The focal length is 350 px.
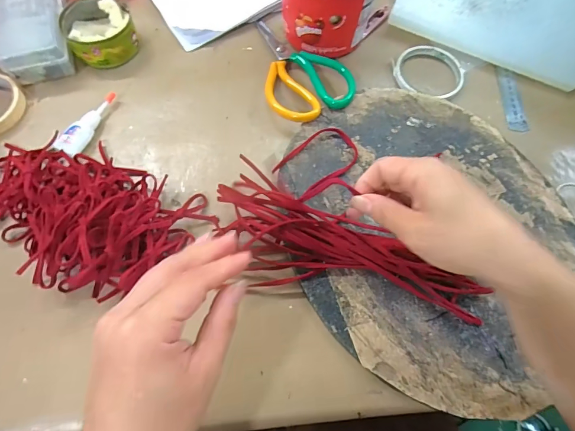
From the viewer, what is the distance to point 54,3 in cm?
42.8

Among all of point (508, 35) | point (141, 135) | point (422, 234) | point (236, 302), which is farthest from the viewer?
point (508, 35)

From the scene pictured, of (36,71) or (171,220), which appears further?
(36,71)

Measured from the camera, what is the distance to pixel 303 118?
0.41 m

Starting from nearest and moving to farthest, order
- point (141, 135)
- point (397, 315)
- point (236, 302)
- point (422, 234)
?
point (236, 302)
point (422, 234)
point (397, 315)
point (141, 135)

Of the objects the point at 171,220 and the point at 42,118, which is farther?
the point at 42,118

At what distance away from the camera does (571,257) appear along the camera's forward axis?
348mm

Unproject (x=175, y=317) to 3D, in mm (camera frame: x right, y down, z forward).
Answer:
(-57, 52, 181)

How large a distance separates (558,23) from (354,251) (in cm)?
39.9

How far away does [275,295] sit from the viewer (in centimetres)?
33.9

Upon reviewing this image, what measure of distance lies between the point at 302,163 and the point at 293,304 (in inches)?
5.84

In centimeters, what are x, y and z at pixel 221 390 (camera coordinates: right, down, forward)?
(-5.5, 14.7, 29.7)

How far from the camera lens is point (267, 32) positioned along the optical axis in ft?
1.52

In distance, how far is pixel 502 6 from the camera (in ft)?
1.47

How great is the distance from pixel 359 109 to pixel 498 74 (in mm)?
201

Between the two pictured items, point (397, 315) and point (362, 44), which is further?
point (362, 44)

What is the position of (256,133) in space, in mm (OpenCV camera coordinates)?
(-37, -97, 417)

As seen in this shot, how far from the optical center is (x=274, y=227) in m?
0.32

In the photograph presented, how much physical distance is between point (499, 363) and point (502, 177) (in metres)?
0.19

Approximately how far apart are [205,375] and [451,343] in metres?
0.23

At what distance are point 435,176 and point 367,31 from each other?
33.1 cm

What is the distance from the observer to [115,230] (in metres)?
0.31

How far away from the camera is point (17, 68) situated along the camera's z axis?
16.10 inches
